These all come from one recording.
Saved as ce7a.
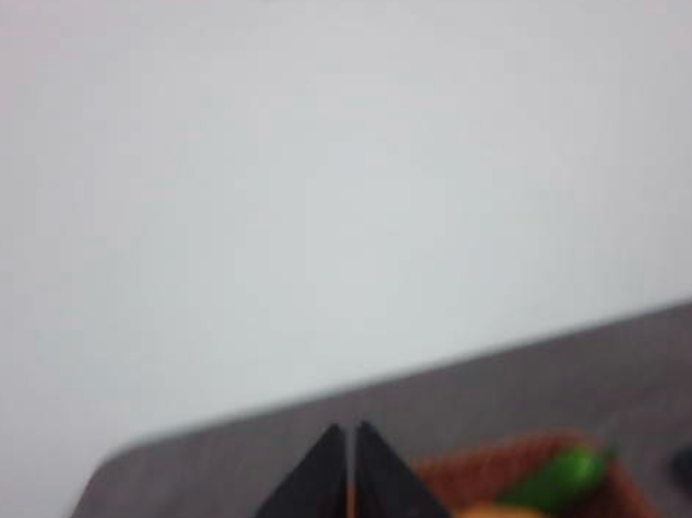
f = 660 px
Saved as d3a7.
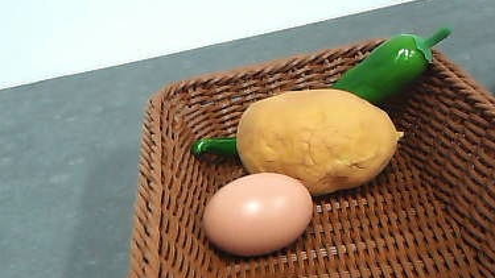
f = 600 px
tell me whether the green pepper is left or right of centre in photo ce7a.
right
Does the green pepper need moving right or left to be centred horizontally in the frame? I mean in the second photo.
left
